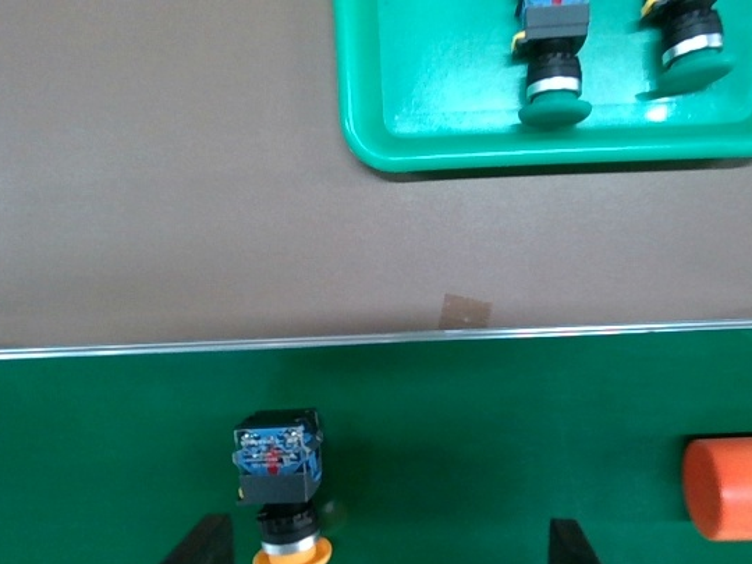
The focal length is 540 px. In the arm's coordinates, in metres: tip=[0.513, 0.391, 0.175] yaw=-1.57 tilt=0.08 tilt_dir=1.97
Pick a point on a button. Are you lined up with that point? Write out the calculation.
Button: pixel (282, 483)
Spot straight below the gripper: (422, 424)
Gap right in the picture ≈ -0.063 m
Gap up in the picture ≈ -0.019 m
Picture right, in the arm's axes = (cos(yaw), sin(yaw)) = (cos(-1.57), sin(-1.57)) = (0.001, -1.000)
Picture up, in the arm's axes = (-sin(yaw), cos(yaw)) = (1.000, 0.001)
Move = gap right * picture right + gap up * picture up = -0.063 * (0.001, -1.000) + (-0.019) * (1.000, 0.001) = (-0.019, 0.063) m
Target = tip + move = (0.513, 0.391) + (-0.019, 0.063) = (0.494, 0.454) m
Length of the move = sqrt((-0.019)^2 + 0.063^2) = 0.066 m
Lined up (within 0.02 m)? 0.066 >= 0.02, so no
